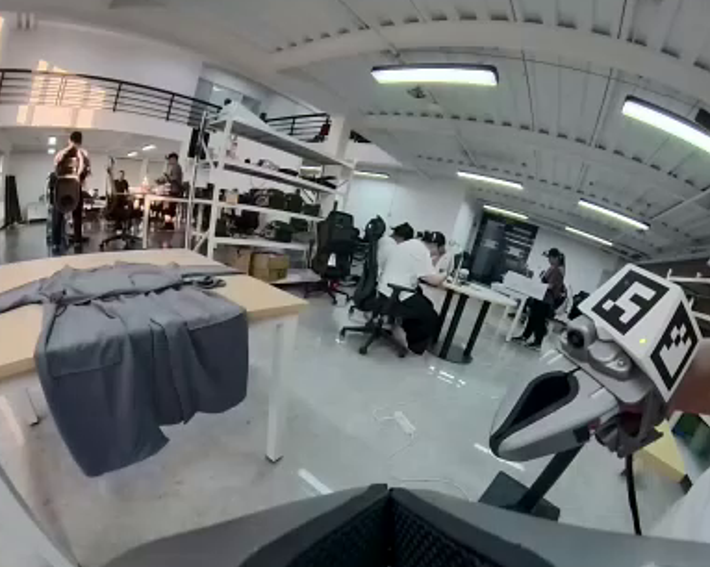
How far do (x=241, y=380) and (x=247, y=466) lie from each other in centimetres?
57.2

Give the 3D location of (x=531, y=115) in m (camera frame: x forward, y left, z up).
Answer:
(2.854, -1.980, 2.104)

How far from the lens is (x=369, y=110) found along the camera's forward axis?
4302 millimetres

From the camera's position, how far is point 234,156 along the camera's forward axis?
2.765 m

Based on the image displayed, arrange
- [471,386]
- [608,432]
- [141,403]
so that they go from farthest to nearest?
[471,386], [141,403], [608,432]

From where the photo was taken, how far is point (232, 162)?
2723 mm

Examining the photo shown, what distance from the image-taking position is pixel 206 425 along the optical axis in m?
1.192

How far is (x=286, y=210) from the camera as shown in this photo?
3638mm

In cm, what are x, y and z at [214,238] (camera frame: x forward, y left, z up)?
(277.1, 141.1, 49.5)

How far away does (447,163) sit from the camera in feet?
17.668

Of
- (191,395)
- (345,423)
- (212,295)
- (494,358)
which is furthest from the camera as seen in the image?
(494,358)

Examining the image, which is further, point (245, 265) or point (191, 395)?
point (245, 265)

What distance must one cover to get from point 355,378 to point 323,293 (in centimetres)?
228.2

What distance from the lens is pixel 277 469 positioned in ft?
3.335

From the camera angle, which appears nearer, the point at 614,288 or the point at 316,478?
the point at 614,288

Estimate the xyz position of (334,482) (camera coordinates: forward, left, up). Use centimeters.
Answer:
(99.7, 10.6, -84.1)

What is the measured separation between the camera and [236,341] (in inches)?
28.39

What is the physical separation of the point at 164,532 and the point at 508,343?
4252mm

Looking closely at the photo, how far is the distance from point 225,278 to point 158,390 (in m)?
0.537

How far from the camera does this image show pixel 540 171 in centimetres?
429.8

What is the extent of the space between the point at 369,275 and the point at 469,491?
1.769 meters

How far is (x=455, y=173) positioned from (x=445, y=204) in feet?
2.144

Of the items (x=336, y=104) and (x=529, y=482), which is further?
(x=336, y=104)
